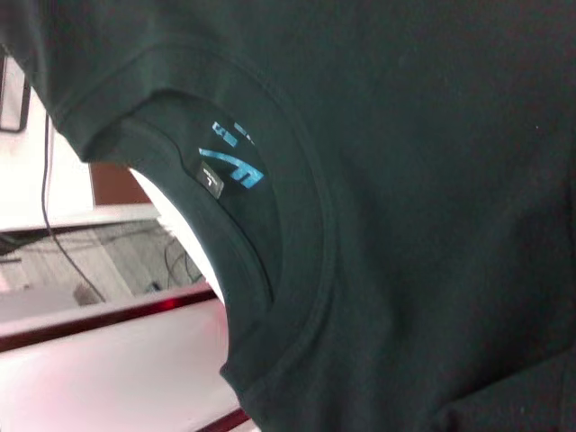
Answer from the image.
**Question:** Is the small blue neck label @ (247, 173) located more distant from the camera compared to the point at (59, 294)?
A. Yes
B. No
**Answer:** B. No

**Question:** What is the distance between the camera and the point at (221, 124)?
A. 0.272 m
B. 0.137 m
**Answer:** A. 0.272 m

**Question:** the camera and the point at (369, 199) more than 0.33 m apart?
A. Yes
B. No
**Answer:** B. No

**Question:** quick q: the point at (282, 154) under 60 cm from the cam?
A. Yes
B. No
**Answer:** A. Yes

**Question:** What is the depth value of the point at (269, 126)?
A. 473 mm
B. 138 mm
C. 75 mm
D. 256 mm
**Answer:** D. 256 mm

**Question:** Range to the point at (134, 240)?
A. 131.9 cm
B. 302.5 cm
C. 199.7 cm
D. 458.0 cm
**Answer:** A. 131.9 cm

